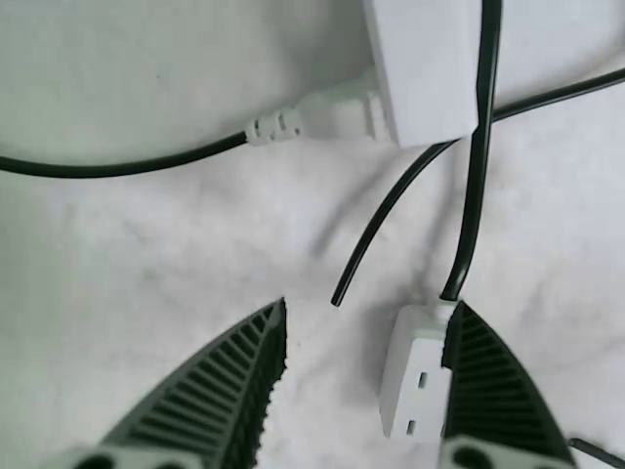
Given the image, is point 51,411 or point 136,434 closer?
point 136,434

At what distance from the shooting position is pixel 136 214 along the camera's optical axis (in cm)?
14.6

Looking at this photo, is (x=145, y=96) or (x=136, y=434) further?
(x=145, y=96)

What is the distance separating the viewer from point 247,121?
136 mm

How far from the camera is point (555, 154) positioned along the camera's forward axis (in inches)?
5.33

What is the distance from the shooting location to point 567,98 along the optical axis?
0.13 meters

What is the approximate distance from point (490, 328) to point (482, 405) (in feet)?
0.08

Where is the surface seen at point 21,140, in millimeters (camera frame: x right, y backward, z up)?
(-88, -138, 28)

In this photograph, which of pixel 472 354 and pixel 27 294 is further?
pixel 27 294

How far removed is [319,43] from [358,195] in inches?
1.84

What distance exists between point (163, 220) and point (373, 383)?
0.10 meters

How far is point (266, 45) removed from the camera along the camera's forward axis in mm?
127

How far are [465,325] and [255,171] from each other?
0.07 meters

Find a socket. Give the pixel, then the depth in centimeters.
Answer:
[415,376], 15.1 centimeters

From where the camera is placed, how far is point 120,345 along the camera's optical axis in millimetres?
172

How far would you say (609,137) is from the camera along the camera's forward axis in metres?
0.13

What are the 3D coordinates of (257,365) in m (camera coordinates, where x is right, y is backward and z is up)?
(-0.011, -0.104, -0.032)

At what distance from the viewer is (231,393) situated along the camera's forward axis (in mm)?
94
